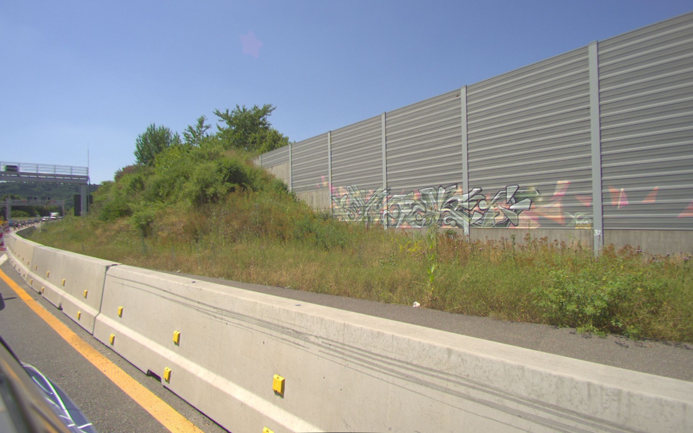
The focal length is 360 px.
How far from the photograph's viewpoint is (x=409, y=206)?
14905 millimetres

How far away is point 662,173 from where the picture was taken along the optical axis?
8.73 metres

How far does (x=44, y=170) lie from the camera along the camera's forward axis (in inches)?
1577

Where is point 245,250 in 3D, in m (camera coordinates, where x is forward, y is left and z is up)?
(11.65, 3.08, -1.11)

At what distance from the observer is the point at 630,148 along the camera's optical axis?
920 centimetres

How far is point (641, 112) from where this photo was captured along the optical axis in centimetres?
905

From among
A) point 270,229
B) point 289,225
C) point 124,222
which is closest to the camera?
point 270,229

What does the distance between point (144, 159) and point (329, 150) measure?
39015 mm

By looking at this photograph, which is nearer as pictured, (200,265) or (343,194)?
(200,265)

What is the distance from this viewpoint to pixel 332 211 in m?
18.3

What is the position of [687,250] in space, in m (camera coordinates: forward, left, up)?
(8.42, -8.10, -0.79)

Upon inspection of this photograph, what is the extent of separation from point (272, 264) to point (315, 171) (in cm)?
1100

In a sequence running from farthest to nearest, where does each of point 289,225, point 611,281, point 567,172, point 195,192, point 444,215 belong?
point 195,192 → point 289,225 → point 444,215 → point 567,172 → point 611,281

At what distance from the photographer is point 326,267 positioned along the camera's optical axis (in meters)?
9.62

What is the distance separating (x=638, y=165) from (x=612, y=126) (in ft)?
3.91

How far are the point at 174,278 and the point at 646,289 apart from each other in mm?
9605

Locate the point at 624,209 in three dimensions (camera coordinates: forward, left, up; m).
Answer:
(9.34, -7.36, 0.15)

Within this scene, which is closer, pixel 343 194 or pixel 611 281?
pixel 611 281

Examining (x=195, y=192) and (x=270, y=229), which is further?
(x=195, y=192)

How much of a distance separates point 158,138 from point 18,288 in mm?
44430

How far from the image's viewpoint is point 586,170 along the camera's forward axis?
32.7 feet

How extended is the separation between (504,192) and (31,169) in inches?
1881

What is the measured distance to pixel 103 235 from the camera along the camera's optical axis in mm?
21191
